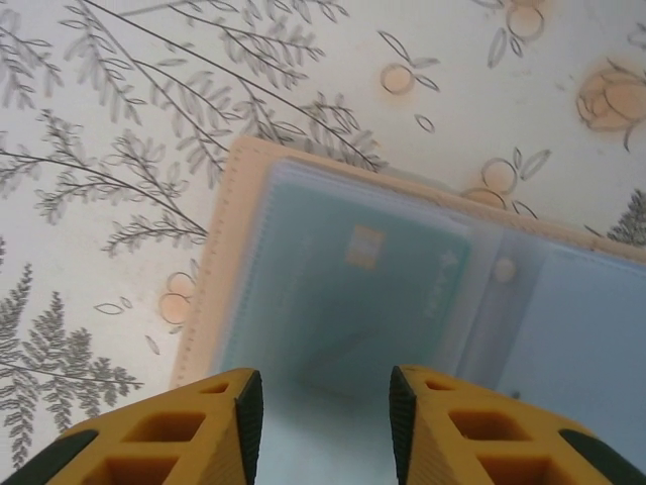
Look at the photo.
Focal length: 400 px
What's the depth to the tabletop @ (102, 101)?
=> Around 12 cm.
What's the distance from my viewpoint to the card @ (384, 277)?
=> 11 cm, roughly.
What's the z-distance of the holder @ (206, 288) from the camera?
=> It's roughly 12 cm from the lens.
How far off is the sleeve @ (288, 217) from the tabletop @ (102, 101)?
=> That's roughly 7 cm.
the depth at the sleeve @ (288, 217)?
=> The camera is 11 cm from the sleeve @ (288, 217).
Along the viewing direction, how far away is pixel (180, 346)?
=> Roughly 12 cm from the viewpoint.
I'd like the distance from the camera to pixel (465, 120).
=> Its depth is about 11 cm.
If I'm looking through this camera, how far away is pixel (585, 209)?
=> It's 11 cm away.
